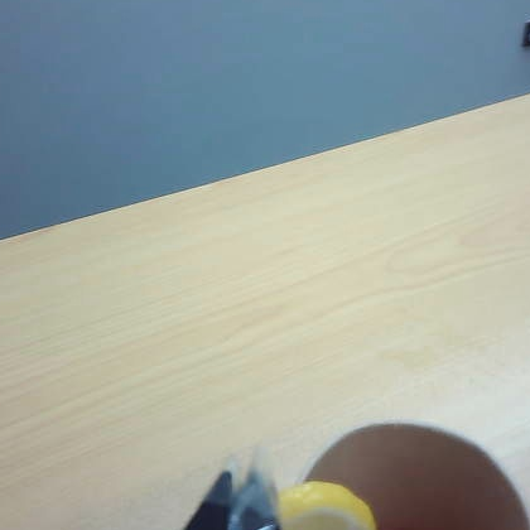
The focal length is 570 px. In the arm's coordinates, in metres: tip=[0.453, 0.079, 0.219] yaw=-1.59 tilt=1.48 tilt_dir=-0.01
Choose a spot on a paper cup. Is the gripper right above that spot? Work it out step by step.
Paper cup: at (473, 480)
Going straight down, the gripper lands: below the picture
Error right in the picture: about 0.058 m
Error up in the picture: about 0.065 m
Picture right, in the arm's axes = (cos(yaw), sin(yaw)) = (cos(-1.59), sin(-1.59)) = (-0.019, -1.000)
Picture up, in the arm's axes = (-sin(yaw), cos(yaw)) = (1.000, -0.019)
Move = error right * picture right + error up * picture up = 0.058 * (-0.019, -1.000) + 0.065 * (1.000, -0.019) = (0.064, -0.059) m
Target = tip + move = (0.453, 0.079) + (0.064, -0.059) = (0.517, 0.020) m
Distance to move = sqrt(0.064^2 + (-0.059)^2) = 0.087 m
Lined up (within 0.02 m)? 0.087 >= 0.02, so no
